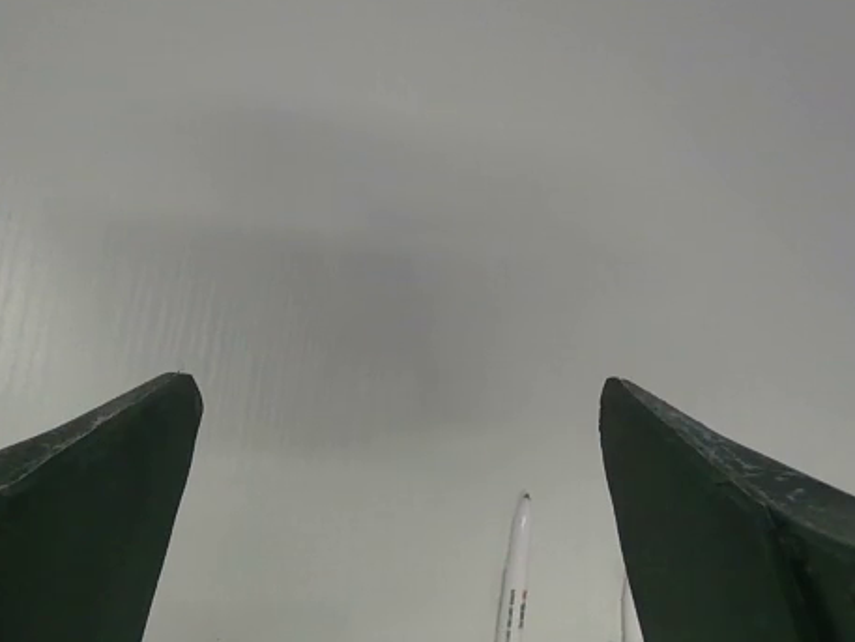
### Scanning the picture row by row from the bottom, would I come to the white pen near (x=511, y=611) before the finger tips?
yes

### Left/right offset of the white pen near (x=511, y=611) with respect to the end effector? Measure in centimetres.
right 3.5

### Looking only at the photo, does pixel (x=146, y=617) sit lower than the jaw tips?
yes

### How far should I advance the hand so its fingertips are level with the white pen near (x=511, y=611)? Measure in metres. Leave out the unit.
0.018

